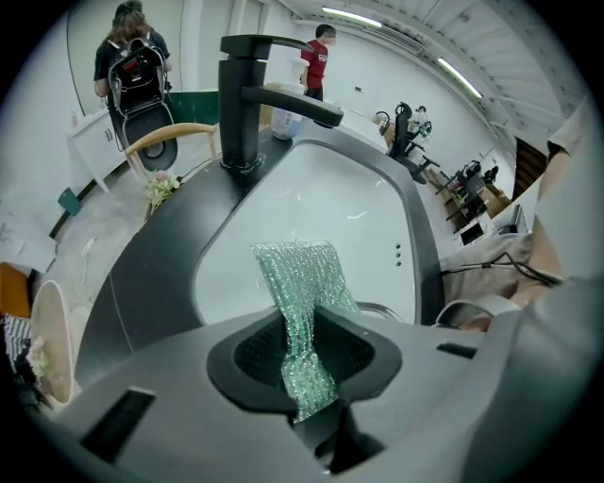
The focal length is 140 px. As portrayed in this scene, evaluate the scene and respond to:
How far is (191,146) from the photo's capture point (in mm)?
1149

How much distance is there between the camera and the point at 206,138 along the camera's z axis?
126.9 cm

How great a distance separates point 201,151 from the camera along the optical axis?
117.9 cm

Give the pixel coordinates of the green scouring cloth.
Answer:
(297, 277)
